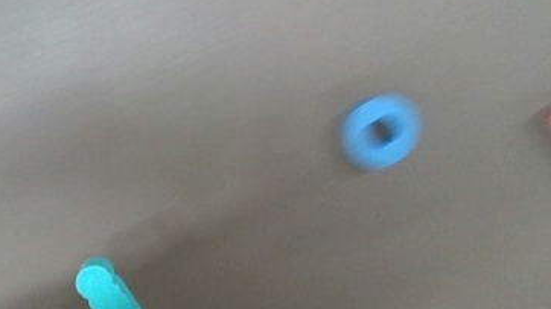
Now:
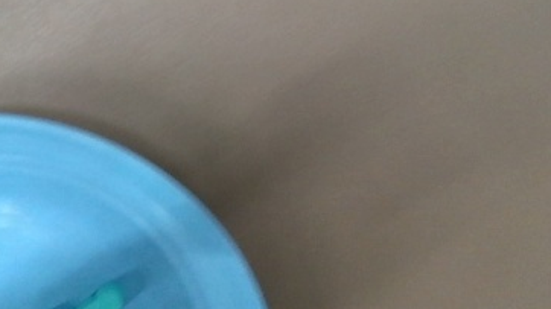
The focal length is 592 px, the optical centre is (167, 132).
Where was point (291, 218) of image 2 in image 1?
out of view
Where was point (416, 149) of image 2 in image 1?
out of view
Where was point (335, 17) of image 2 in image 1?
hidden
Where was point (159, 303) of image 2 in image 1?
out of view
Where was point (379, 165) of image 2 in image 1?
out of view
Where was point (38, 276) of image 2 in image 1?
out of view
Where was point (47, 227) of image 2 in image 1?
out of view
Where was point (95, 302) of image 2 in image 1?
out of view
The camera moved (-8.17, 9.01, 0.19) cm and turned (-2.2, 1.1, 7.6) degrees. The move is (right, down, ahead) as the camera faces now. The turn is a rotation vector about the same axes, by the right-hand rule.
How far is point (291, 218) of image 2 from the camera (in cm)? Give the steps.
In image 1: out of view, so can't triangulate
Depth by eye ≈ 21.9 cm
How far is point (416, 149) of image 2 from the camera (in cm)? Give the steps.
In image 1: out of view, so can't triangulate
Depth by eye ≈ 22.1 cm
